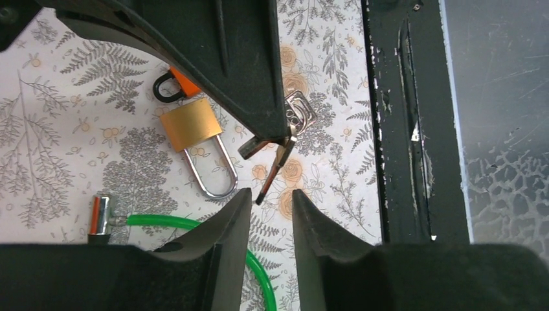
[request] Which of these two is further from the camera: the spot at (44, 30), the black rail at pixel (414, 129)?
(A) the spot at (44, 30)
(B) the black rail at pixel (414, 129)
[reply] B
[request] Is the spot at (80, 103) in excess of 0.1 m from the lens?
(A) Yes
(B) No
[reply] A
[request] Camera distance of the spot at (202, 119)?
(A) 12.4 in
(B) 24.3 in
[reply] A
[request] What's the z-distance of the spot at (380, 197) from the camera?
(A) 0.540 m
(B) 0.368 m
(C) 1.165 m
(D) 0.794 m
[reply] B
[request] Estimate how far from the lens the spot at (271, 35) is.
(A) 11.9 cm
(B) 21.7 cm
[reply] A
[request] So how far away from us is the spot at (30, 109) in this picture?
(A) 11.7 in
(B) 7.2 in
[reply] A
